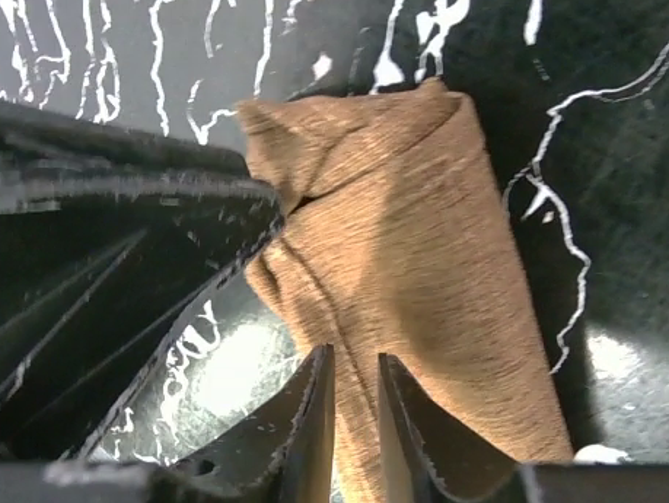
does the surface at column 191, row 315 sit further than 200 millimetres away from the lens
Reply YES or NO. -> NO.
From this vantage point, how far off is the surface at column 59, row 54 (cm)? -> 22.8 centimetres, roughly.
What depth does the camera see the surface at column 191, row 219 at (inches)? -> Around 4.4 inches.
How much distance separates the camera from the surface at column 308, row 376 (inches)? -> 4.7 inches from the camera.
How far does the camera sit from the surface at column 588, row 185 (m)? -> It's about 0.135 metres away.
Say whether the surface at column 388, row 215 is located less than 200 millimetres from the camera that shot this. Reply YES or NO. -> YES.
